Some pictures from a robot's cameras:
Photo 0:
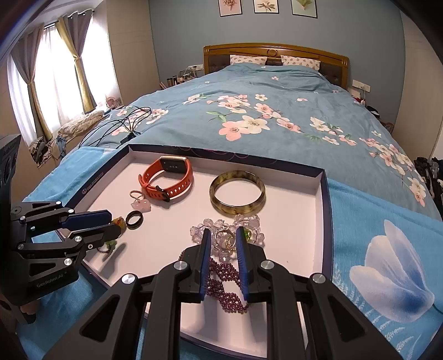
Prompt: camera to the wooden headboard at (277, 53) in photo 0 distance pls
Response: 1367 millimeters

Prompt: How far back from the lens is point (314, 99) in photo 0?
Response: 795 millimeters

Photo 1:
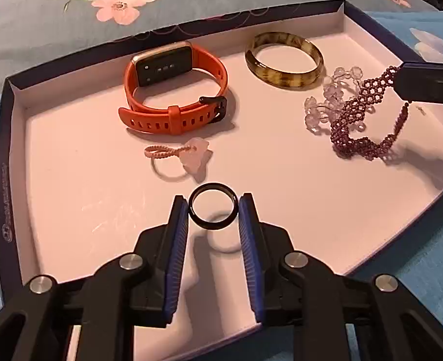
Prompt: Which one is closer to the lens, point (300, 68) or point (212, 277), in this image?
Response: point (212, 277)

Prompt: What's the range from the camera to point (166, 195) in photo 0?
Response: 183 millimeters

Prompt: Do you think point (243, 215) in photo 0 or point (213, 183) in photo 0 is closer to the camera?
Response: point (243, 215) in photo 0

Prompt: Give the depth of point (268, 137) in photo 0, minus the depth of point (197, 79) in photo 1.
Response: 205 millimeters

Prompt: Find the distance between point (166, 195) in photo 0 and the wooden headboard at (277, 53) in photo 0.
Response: 2080 millimeters

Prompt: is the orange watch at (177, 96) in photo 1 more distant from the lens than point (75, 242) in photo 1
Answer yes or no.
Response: yes

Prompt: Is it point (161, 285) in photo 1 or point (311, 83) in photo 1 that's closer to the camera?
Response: point (161, 285) in photo 1

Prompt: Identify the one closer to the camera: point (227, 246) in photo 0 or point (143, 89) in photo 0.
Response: point (227, 246) in photo 0

